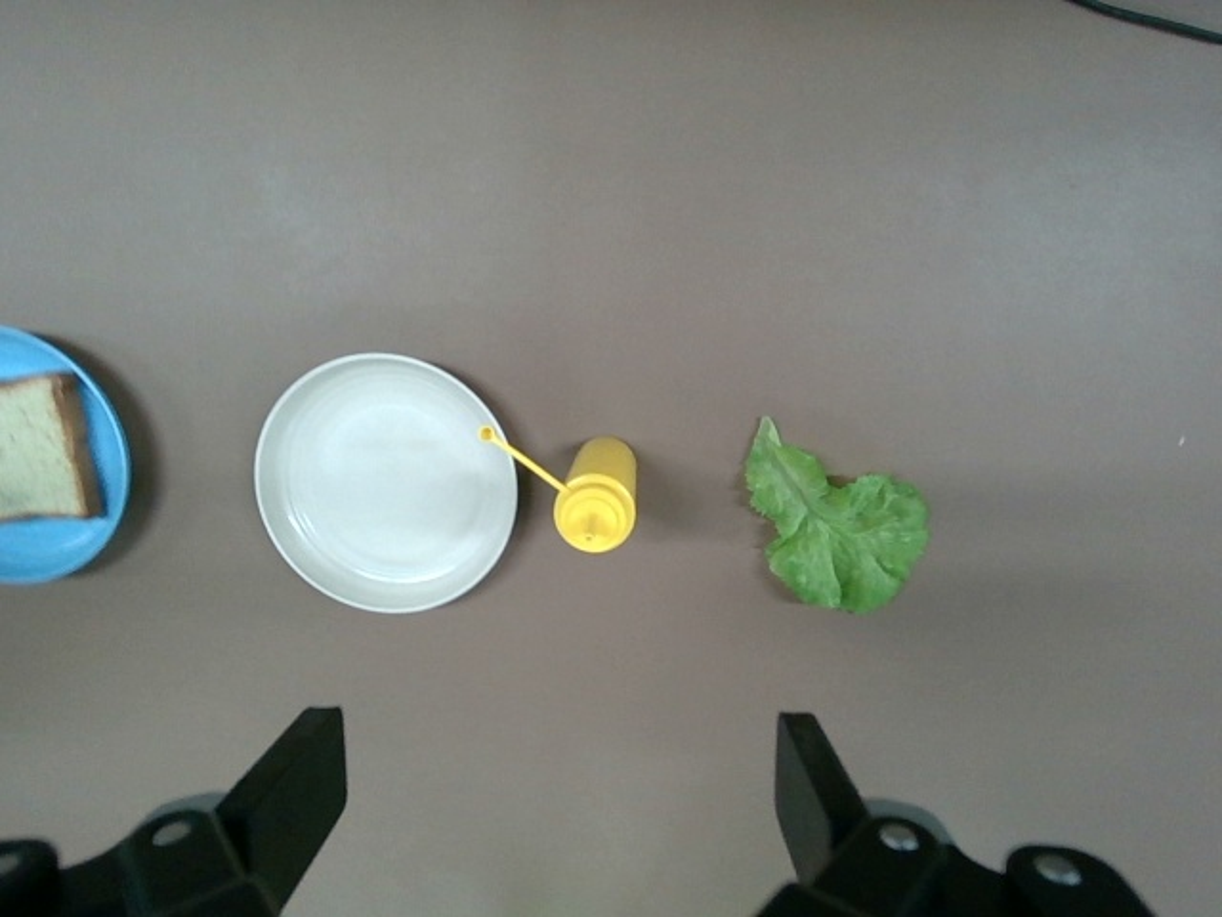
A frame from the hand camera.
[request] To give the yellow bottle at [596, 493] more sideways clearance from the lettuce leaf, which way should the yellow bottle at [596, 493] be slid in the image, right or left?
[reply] left
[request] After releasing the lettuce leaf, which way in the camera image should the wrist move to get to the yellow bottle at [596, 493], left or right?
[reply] left
